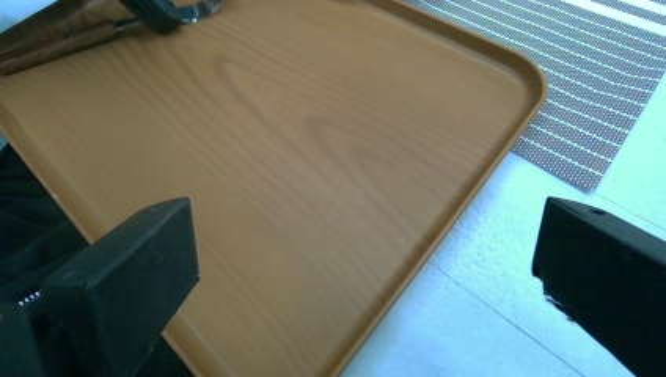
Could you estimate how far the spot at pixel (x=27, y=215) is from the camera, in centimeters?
Its depth is about 22.6 cm.
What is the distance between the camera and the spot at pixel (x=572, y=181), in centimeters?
About 19.4 cm.
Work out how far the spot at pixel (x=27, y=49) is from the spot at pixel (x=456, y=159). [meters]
Estimated: 0.358 m.
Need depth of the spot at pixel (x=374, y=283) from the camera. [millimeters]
It's roughly 174 mm from the lens.
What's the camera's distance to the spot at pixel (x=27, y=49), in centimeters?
Approximately 28.8 cm.
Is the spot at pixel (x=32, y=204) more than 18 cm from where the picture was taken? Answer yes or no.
yes
